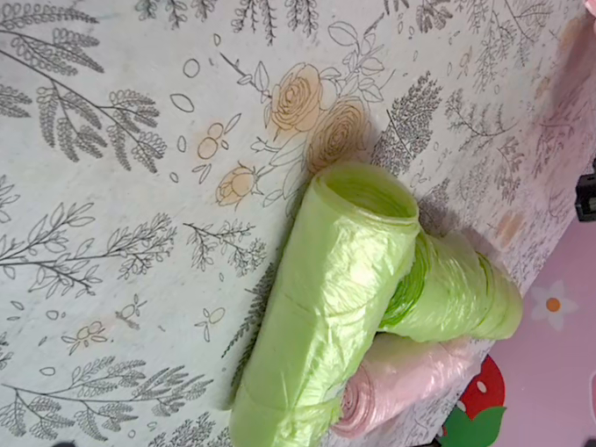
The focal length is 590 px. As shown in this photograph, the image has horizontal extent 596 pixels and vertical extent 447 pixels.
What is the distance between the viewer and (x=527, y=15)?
0.326 meters

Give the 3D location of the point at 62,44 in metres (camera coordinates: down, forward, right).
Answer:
(-0.043, 0.148, -0.059)

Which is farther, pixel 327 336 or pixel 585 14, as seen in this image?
pixel 585 14

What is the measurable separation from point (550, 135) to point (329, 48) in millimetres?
334

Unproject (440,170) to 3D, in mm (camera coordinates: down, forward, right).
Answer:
(-31, 353, 87)

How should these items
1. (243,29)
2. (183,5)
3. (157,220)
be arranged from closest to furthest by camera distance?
(183,5) < (243,29) < (157,220)

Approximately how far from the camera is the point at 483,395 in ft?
2.595

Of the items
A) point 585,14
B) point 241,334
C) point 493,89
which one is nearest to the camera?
point 241,334

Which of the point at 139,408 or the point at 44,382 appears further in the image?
the point at 139,408

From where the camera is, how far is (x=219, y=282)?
25.3cm

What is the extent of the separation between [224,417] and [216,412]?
1.1cm

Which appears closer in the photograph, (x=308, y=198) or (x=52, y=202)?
(x=52, y=202)

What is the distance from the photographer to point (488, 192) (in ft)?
1.442

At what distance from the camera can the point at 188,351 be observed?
0.870ft

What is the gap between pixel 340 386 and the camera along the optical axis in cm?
28.3

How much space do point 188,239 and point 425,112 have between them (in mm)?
144

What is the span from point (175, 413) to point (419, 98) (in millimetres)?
179

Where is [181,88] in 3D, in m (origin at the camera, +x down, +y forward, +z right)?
(-0.040, 0.182, -0.036)

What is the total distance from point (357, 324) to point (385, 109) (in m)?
0.092

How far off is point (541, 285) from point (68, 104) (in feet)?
2.427

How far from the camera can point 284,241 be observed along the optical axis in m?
0.272

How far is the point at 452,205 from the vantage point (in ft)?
1.297

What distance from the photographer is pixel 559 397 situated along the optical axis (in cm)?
75.0
